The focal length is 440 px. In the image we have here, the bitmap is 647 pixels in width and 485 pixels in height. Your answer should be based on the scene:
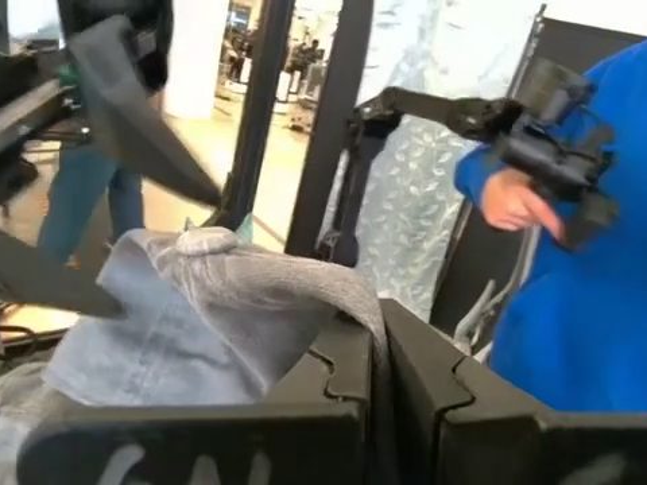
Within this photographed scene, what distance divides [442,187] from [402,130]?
0.43 metres

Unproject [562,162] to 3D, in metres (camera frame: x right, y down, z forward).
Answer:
(0.318, -0.107, 0.565)

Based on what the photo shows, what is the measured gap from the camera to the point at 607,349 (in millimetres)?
654

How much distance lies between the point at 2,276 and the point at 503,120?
57.4 centimetres

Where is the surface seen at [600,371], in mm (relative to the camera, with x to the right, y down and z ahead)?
(435, 202, 659)

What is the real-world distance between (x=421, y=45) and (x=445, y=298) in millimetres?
1416

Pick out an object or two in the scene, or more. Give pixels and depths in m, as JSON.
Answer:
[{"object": "blue hoodie", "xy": [636, 256], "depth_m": 0.625}]

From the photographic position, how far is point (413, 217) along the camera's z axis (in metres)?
2.61

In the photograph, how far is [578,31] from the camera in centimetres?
188.1

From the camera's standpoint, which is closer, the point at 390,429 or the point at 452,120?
the point at 390,429

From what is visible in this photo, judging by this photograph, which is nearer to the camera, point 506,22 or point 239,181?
point 239,181

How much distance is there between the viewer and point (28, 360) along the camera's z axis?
1.977 ft

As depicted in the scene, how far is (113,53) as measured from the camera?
0.575 feet

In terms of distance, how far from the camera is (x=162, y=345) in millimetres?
149

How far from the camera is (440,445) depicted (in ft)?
0.19

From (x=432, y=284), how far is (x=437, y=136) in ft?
2.80

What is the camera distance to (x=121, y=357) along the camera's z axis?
0.16 meters

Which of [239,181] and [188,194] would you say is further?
[239,181]
